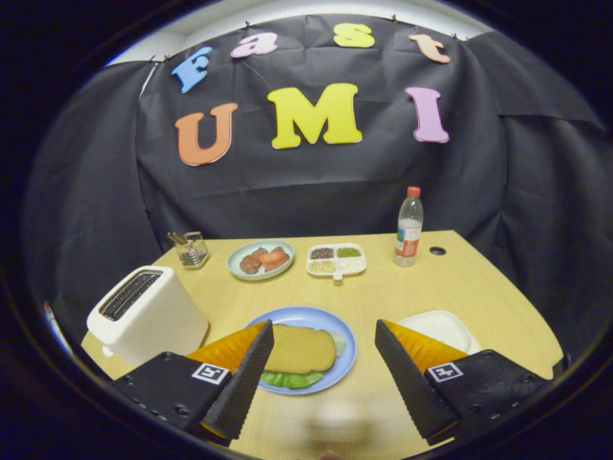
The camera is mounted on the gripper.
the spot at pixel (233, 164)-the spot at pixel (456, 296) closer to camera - the spot at pixel (456, 296)
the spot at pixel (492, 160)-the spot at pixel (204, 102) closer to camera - the spot at pixel (492, 160)
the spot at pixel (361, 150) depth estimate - 72.5 cm
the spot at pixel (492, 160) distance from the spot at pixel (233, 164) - 115.5 cm
